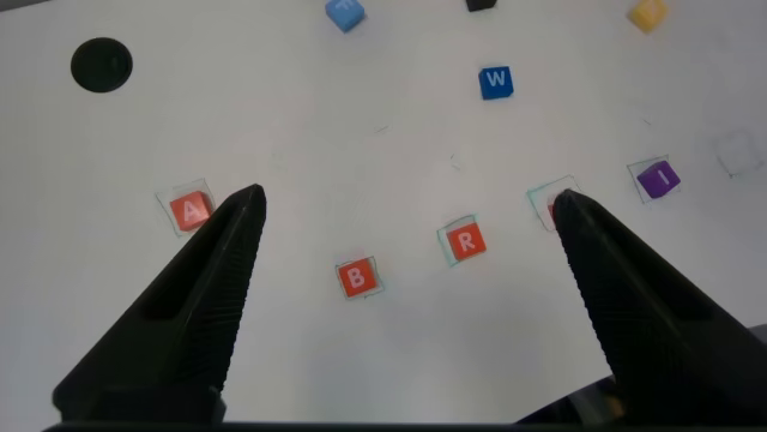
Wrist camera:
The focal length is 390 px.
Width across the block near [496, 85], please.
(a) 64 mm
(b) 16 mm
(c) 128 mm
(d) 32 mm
(d) 32 mm
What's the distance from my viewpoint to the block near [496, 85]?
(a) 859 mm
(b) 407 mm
(b) 407 mm
